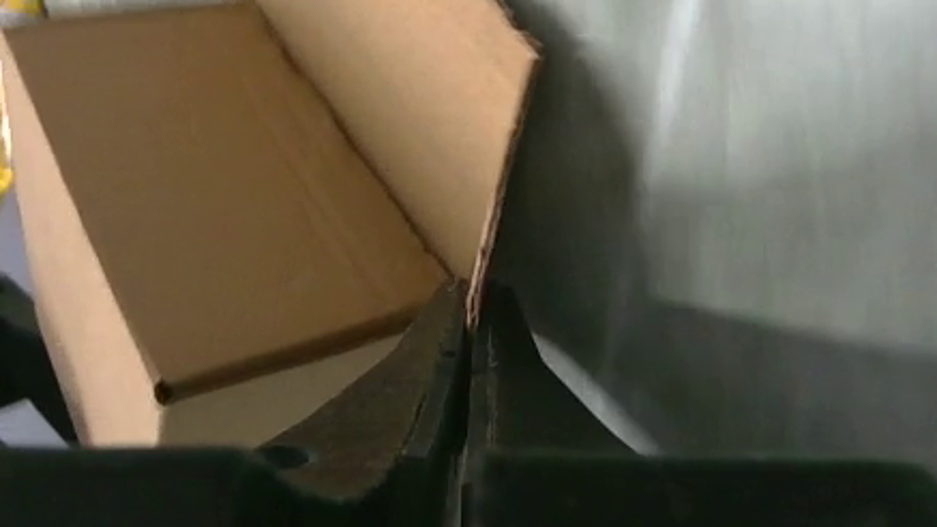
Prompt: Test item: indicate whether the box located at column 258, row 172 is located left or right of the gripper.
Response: Left

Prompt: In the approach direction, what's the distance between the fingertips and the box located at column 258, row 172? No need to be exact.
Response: 1 in

